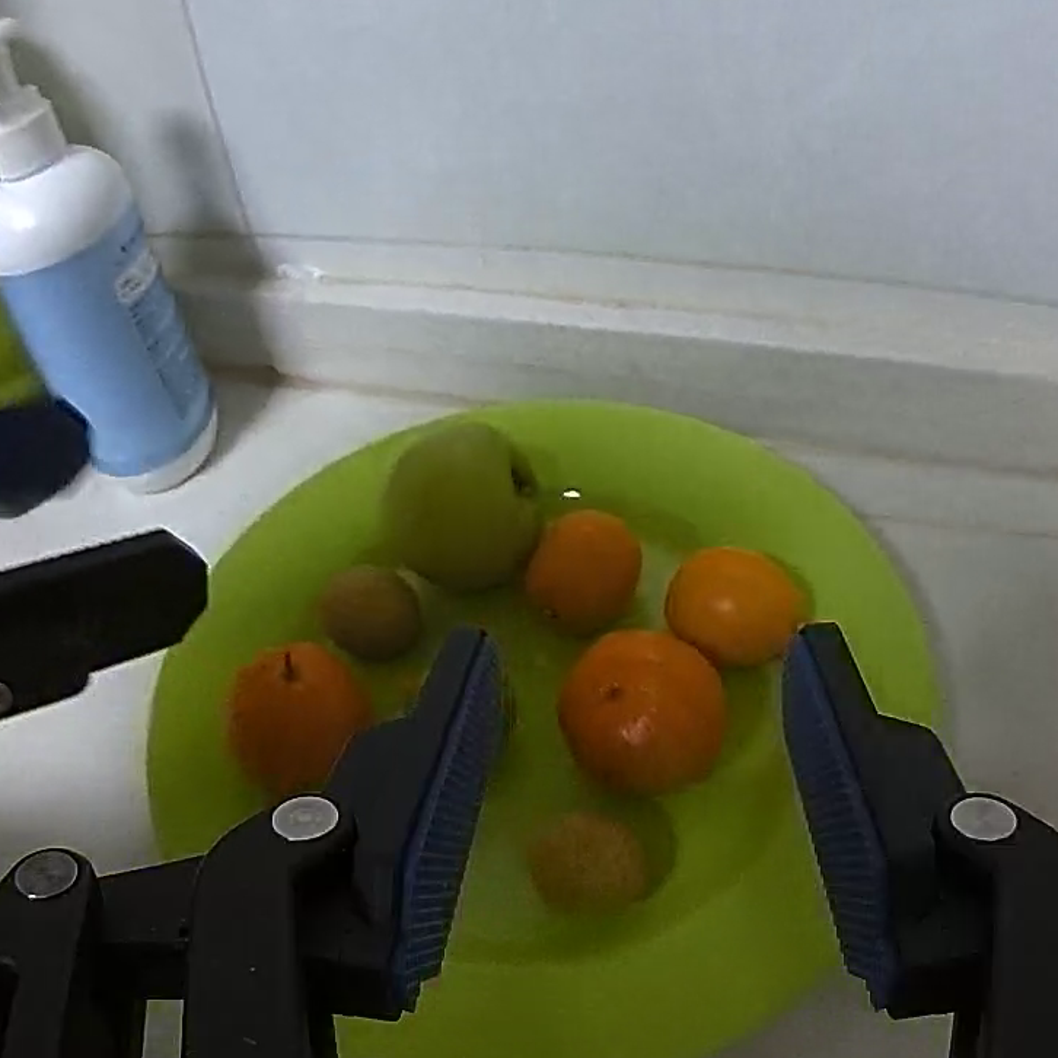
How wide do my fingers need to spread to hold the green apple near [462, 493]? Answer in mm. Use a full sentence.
Side to side, the width of the green apple near [462, 493] is about 46 mm.
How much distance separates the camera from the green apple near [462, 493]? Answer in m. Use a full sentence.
Relative to the camera, the green apple near [462, 493] sits at a depth of 0.250 m.
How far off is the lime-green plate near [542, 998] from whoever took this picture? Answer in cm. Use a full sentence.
From the viewpoint of this photo, the lime-green plate near [542, 998] is 17.3 cm away.
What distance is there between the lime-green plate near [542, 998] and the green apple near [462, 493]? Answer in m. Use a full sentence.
Measured in 3D, the distance from the lime-green plate near [542, 998] to the green apple near [462, 493] is 0.138 m.
